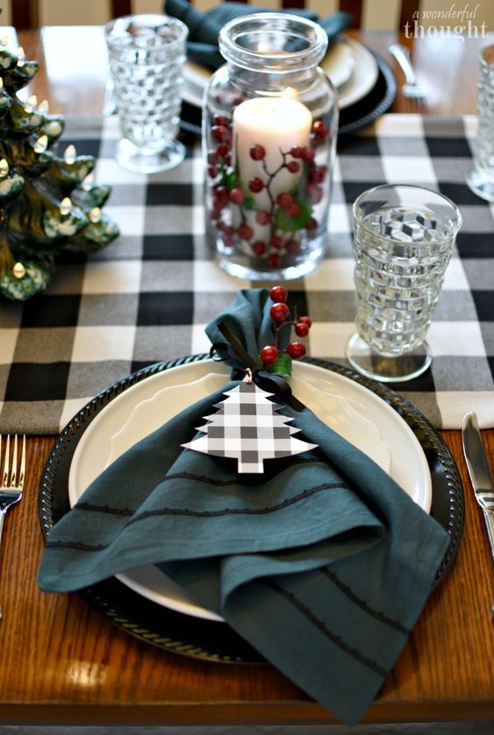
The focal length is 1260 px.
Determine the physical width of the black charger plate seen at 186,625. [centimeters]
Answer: 30.7
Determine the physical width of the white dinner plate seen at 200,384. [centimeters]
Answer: 26.7
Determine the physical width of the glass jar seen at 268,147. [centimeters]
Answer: 12.6
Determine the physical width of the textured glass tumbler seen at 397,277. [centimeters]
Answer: 7.6
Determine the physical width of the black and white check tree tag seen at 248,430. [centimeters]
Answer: 9.1
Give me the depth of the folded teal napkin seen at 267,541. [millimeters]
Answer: 879
